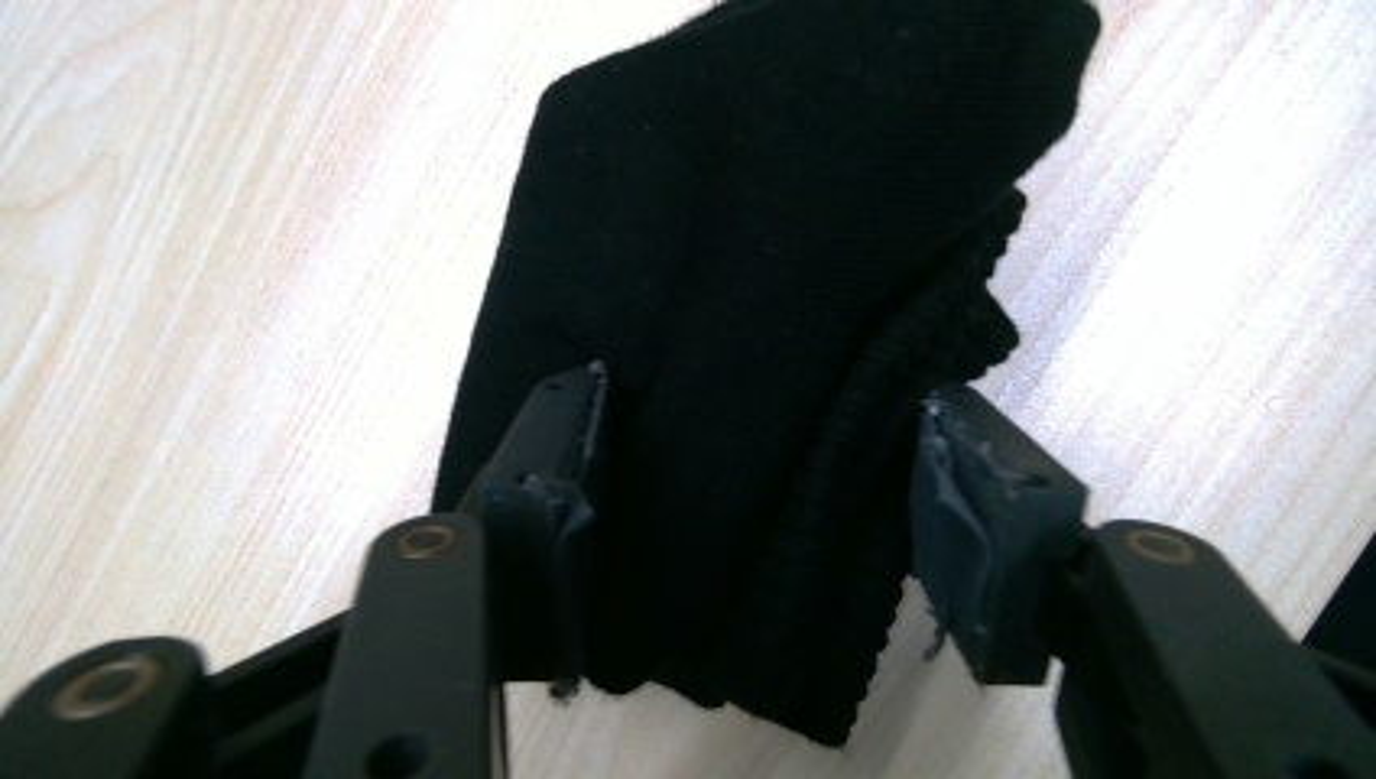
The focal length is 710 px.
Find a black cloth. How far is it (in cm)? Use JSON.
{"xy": [767, 202], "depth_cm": 9.4}
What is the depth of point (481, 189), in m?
0.135
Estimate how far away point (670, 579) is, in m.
0.098
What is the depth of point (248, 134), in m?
0.146
